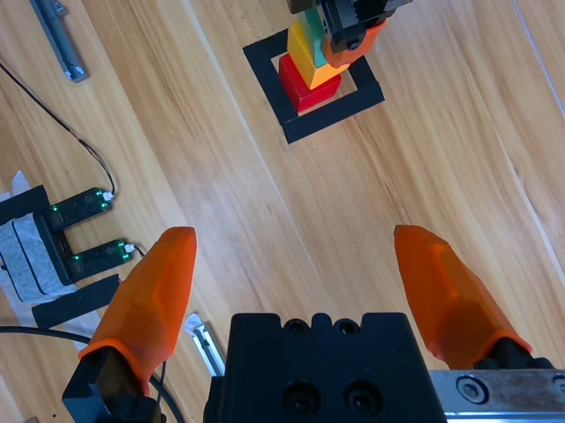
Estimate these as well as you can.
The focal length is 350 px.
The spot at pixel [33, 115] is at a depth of 32.6 cm.
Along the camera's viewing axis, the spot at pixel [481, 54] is 33.3 cm out.
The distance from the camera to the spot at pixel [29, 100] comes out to 32.6 cm.
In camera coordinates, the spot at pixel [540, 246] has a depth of 33.7 cm.
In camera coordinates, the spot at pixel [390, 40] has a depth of 33.1 cm.
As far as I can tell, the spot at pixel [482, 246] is 33.6 cm from the camera.
